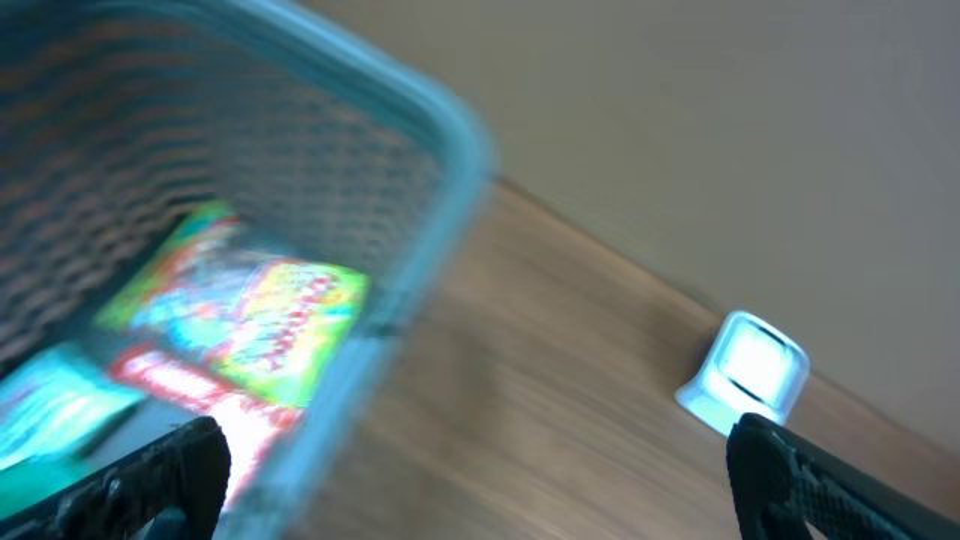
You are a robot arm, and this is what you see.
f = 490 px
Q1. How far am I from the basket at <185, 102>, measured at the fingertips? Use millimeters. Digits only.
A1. 411

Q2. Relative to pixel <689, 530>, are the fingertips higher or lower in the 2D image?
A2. higher

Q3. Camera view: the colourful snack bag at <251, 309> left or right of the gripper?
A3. left

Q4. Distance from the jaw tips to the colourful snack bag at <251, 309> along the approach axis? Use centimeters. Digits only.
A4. 30.5

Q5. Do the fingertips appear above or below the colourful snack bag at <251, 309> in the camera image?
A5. below

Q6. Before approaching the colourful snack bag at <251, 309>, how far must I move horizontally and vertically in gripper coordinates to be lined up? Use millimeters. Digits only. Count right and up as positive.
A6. (-207, -152)

